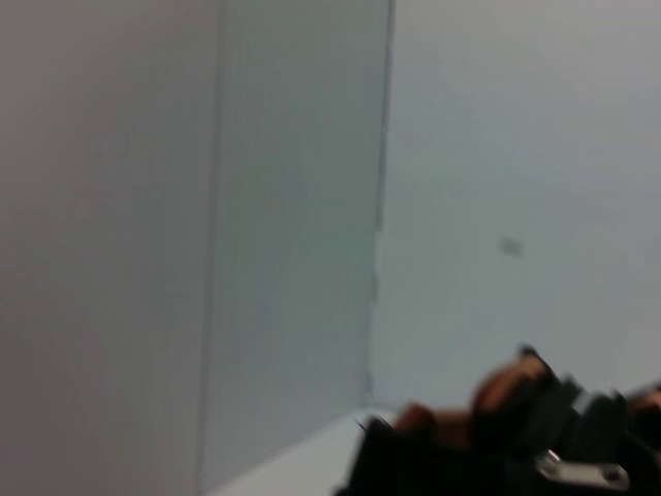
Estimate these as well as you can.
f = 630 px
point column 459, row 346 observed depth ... 92.5 cm.
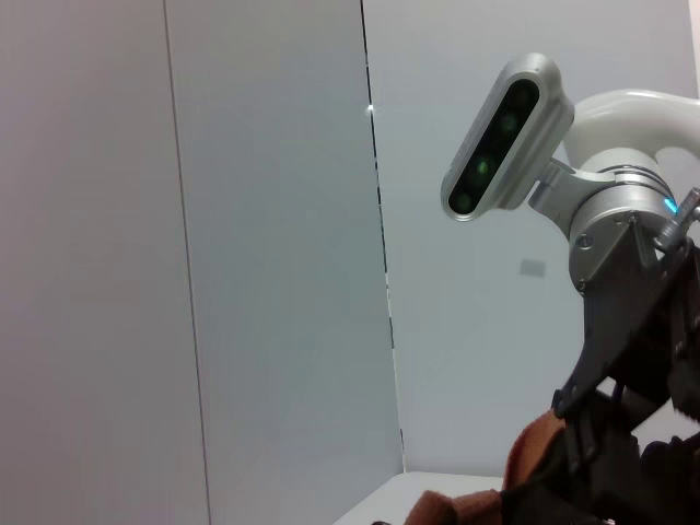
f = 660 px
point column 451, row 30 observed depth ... 88.2 cm.
